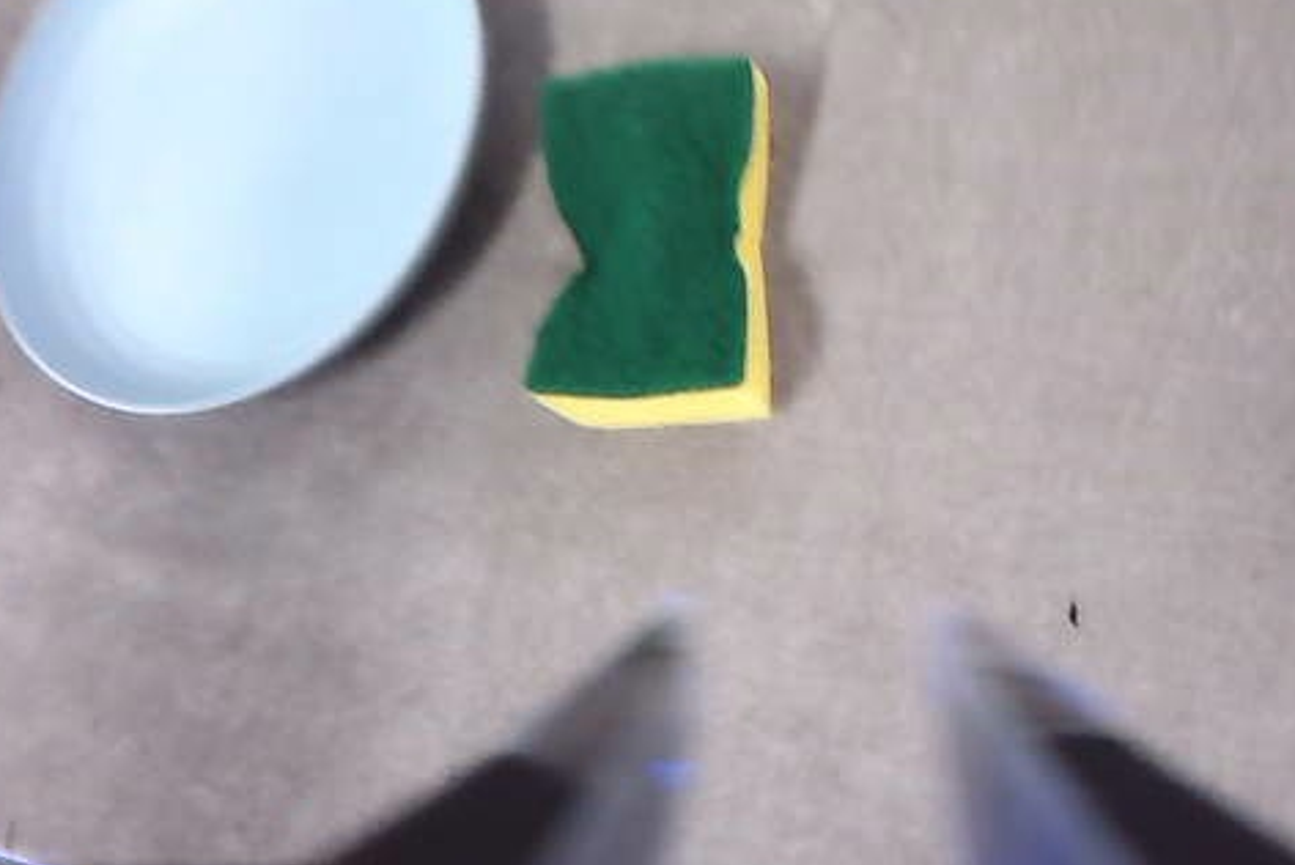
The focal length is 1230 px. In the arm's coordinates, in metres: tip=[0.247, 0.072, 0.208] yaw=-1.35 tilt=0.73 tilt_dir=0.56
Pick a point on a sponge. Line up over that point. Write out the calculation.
Sponge: at (659, 144)
Spot straight below the gripper: (1030, 733)
Error right in the picture ≈ -0.091 m
Error up in the picture ≈ 0.157 m
Picture right, in the arm's axes = (cos(yaw), sin(yaw)) = (cos(-1.35), sin(-1.35)) = (0.219, -0.976)
Picture up, in the arm's axes = (-sin(yaw), cos(yaw)) = (0.976, 0.219)
Move = error right · picture right + error up · picture up = -0.091 · (0.219, -0.976) + 0.157 · (0.976, 0.219) = (0.133, 0.123) m
Goal = tip + move = (0.247, 0.072) + (0.133, 0.123) = (0.380, 0.195) m
Length of the move = √(0.133² + 0.123²) = 0.181 m
Lined up already (within 0.02 m)? 0.181 ≥ 0.02, so no
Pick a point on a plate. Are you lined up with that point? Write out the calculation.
Plate: at (237, 113)
Spot straight below the gripper: (1030, 733)
Error right in the picture ≈ -0.265 m
Error up in the picture ≈ 0.208 m
Picture right, in the arm's axes = (cos(yaw), sin(yaw)) = (cos(-1.35), sin(-1.35)) = (0.219, -0.976)
Picture up, in the arm's axes = (-sin(yaw), cos(yaw)) = (0.976, 0.219)
Move = error right · picture right + error up · picture up = -0.265 · (0.219, -0.976) + 0.208 · (0.976, 0.219) = (0.145, 0.304) m
Goal = tip + move = (0.247, 0.072) + (0.145, 0.304) = (0.392, 0.376) m
Length of the move = √(0.145² + 0.304²) = 0.337 m
Lined up (within 0.02 m)? 0.337 ≥ 0.02, so no
